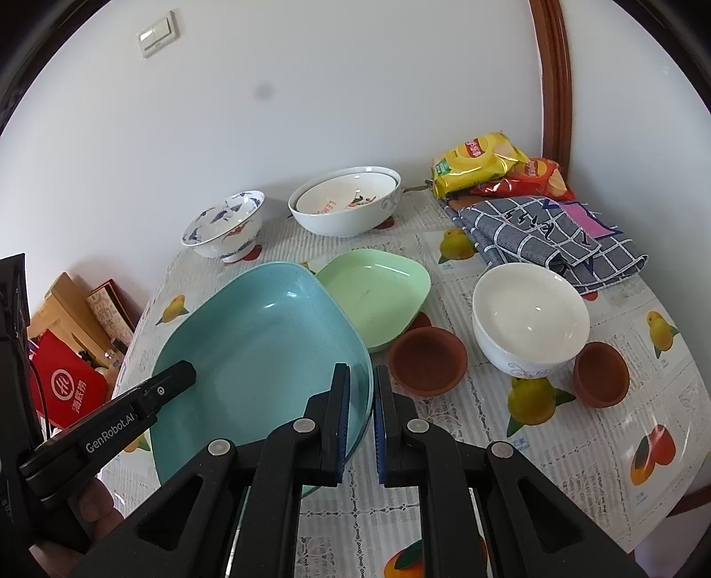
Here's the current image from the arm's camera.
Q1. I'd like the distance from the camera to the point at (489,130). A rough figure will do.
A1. Depth: 48cm.

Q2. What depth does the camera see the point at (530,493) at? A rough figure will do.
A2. It's roughly 5cm from the lens.

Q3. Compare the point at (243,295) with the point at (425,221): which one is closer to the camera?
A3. The point at (243,295), it seems.

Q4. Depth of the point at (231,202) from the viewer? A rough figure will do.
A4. Roughly 51cm from the viewpoint.

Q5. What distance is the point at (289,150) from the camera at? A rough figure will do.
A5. That's 48cm.

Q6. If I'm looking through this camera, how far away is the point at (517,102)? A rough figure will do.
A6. Its depth is about 42cm.

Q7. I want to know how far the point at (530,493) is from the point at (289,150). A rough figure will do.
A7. Roughly 59cm.

